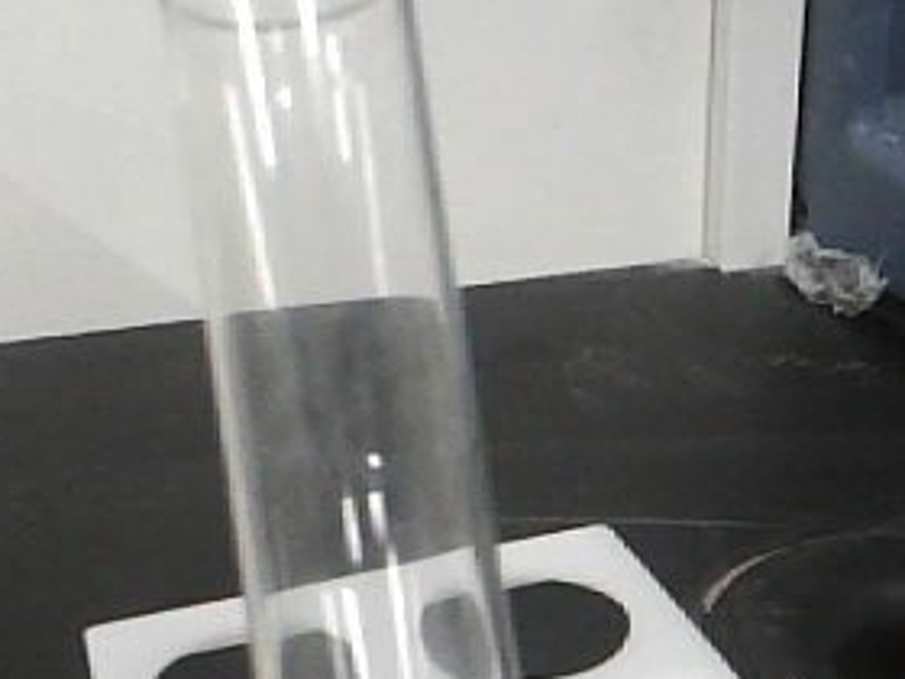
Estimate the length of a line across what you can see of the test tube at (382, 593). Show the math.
Physical size ≈ 1.7 cm
Opposite edges: (249, 615), (495, 576)
Size in pixels = √((495 - 249)² + (615 - 576)²) = 249 px
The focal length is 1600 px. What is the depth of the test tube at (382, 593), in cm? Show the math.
Depth = focal length × physical size / size in pixels = 1600 × 1.7 / 249 = 10.9 cm
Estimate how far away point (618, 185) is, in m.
0.53
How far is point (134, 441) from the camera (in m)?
0.44
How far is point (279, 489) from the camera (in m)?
0.10
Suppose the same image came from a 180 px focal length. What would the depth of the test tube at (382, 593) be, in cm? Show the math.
Depth = focal length × physical size / size in pixels = 180 × 1.7 / 249 = 1.2 cm
